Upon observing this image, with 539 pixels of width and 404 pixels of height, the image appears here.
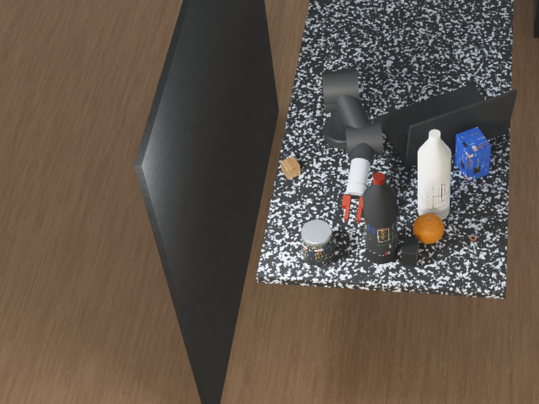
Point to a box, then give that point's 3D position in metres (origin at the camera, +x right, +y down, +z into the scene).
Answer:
(472, 154), at (0.562, -0.132, 3.190)

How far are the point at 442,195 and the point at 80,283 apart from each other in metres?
1.694

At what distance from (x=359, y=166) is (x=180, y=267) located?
582mm

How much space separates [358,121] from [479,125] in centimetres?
36.4

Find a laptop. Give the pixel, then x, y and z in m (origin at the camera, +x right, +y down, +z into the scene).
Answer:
(449, 124), at (0.500, -0.217, 3.209)

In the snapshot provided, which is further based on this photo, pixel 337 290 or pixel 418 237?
pixel 337 290

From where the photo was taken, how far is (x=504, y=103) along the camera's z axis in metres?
3.225

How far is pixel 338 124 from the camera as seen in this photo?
3.357 meters

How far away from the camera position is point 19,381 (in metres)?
4.043

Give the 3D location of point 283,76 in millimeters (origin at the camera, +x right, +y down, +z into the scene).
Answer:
(59, -534, 4897)

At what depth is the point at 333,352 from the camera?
399.4 centimetres

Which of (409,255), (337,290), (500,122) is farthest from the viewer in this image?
(337,290)

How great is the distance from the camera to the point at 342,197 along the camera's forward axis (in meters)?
3.153

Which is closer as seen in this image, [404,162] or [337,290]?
[404,162]

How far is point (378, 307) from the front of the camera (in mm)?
4094

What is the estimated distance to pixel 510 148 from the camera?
177.62 inches

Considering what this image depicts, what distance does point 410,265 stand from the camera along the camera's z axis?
3103mm

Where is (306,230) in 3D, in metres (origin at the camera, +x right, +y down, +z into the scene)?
(0.098, 0.076, 3.090)

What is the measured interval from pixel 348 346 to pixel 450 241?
97.0cm
